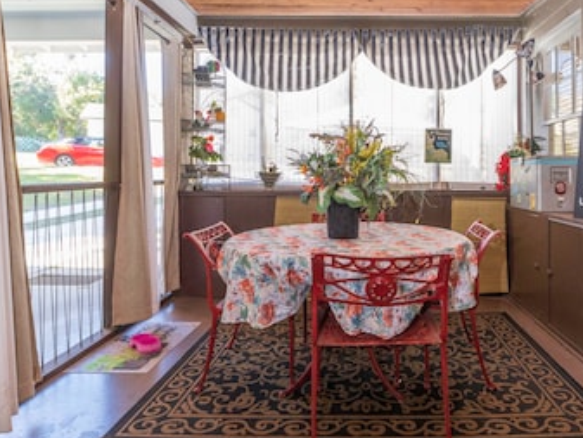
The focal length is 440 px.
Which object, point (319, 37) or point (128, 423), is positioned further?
point (319, 37)

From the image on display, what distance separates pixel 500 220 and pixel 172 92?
3.16 metres

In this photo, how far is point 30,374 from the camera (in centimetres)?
242

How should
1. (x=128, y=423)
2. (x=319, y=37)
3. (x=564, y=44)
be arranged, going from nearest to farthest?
(x=128, y=423)
(x=564, y=44)
(x=319, y=37)

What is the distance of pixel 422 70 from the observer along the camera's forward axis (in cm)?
424

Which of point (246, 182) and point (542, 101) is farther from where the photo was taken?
point (246, 182)

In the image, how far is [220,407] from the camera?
242 centimetres

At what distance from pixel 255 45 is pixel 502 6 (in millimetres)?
2486

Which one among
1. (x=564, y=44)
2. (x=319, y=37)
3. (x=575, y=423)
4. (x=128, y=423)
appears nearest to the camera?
(x=575, y=423)

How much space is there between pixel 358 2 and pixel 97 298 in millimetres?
3511

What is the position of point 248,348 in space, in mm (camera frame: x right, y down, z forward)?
(-246, 824, 3138)

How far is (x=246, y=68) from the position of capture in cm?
453

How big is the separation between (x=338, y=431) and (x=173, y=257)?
2558mm

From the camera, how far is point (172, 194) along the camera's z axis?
4.22 metres

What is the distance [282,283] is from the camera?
2.12m

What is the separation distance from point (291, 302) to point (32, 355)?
1.27 metres

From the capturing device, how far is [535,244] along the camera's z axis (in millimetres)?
3146

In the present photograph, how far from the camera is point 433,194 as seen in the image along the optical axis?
3968mm

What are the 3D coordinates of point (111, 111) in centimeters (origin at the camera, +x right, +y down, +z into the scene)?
(-123, -78, 334)

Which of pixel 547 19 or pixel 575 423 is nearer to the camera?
pixel 575 423

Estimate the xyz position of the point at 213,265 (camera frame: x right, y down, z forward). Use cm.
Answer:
(-37, 22, 242)

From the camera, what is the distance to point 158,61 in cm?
437

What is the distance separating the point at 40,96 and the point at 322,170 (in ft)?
12.3
